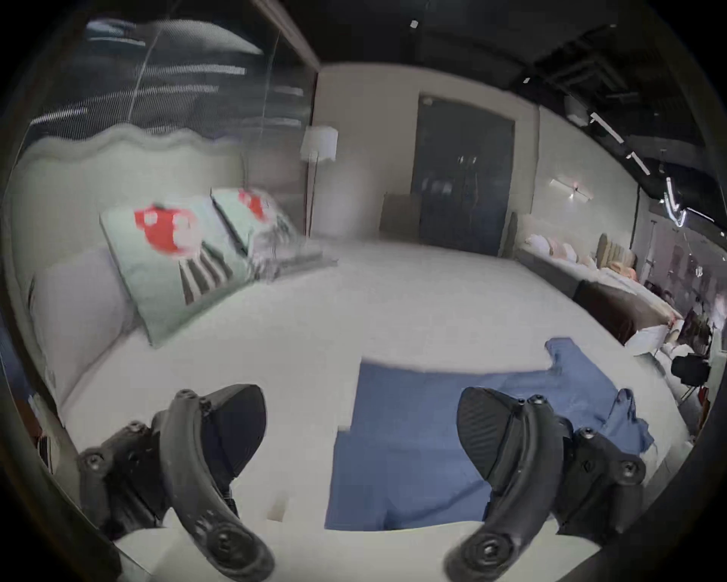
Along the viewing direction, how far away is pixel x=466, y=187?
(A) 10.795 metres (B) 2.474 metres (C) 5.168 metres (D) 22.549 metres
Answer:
B
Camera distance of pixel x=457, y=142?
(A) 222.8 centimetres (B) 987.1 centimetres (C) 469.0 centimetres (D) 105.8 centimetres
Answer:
A
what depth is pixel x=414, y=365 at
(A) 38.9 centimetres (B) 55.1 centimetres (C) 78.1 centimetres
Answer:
A
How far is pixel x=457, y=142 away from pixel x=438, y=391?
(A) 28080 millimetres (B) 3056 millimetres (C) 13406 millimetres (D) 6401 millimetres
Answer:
B
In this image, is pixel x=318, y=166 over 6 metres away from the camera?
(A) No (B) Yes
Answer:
A
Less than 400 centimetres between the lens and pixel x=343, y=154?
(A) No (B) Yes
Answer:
B
